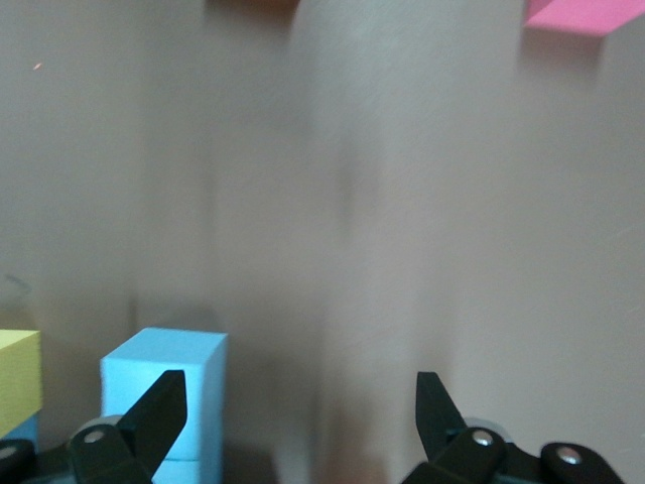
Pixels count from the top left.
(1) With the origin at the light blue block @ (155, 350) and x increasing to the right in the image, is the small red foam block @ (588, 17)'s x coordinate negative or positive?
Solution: positive
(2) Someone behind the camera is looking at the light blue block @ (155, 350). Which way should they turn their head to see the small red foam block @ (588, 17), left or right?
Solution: right
